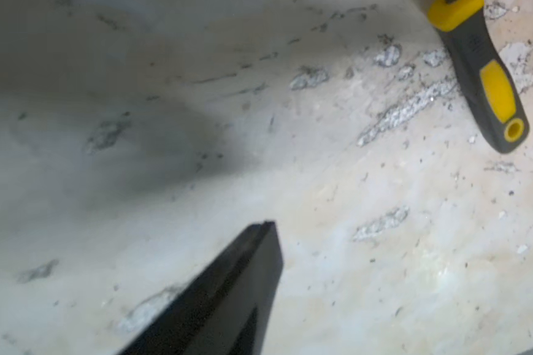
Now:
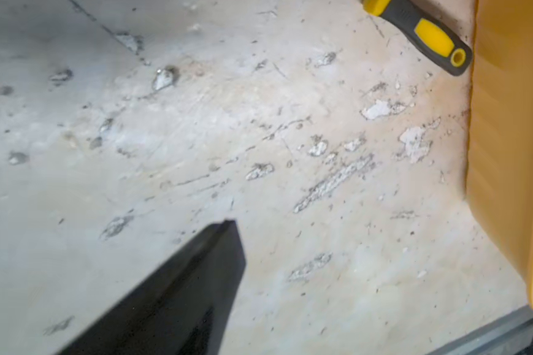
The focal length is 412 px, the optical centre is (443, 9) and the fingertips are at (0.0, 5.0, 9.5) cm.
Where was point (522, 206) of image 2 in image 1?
out of view
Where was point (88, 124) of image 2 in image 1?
out of view
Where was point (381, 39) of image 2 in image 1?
out of view
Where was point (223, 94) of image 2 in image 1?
out of view
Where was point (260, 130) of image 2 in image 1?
[306, 16]
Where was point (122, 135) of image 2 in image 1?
out of view
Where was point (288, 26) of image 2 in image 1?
out of view
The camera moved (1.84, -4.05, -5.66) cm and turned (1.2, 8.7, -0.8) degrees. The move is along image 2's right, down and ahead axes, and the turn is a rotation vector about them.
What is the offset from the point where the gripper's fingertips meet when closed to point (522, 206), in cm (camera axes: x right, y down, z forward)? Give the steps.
In image 1: out of view, so can't triangulate
Depth by eye ~ 18.7 cm
Right of the camera ~ 3.6 cm
Down from the camera ~ 8.4 cm
From the fingertips = (right, down, depth) - fingertips = (3.6, 8.4, 18.7) - (0.0, 5.0, 9.5) = (3.6, 3.4, 9.2) cm
Between the fingers? no
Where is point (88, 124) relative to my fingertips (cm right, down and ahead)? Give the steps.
In image 1: out of view, so can't triangulate
Depth by eye ~ 12.6 cm
Right of the camera ~ -10.9 cm
Down from the camera ~ 3.3 cm
From the fingertips = (right, down, depth) - fingertips = (-10.9, 3.3, 12.6) - (0.0, 5.0, 9.5) = (-10.9, -1.7, 3.1) cm
Between the fingers? no
